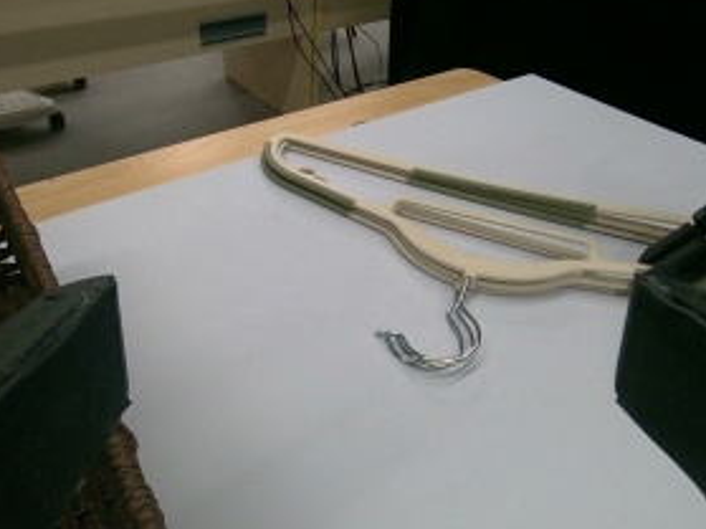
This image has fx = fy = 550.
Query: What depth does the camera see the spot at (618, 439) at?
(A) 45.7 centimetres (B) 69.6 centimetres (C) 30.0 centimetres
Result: (C)
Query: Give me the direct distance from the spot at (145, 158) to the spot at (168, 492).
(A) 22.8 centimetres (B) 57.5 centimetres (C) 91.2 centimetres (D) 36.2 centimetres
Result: (D)
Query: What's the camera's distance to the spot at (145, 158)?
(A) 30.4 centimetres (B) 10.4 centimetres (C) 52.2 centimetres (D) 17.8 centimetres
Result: (C)
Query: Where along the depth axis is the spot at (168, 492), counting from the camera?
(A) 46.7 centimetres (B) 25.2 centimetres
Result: (B)
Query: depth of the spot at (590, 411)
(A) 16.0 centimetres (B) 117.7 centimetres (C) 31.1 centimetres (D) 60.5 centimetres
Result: (C)
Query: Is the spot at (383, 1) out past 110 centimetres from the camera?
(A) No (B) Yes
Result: (B)
